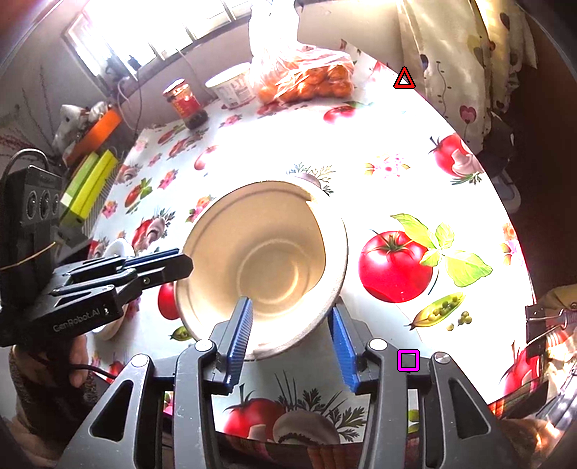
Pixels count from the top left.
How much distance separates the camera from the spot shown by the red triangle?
19.4 inches
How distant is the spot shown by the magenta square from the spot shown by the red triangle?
31.4 inches
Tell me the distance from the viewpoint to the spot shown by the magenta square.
2.6 inches
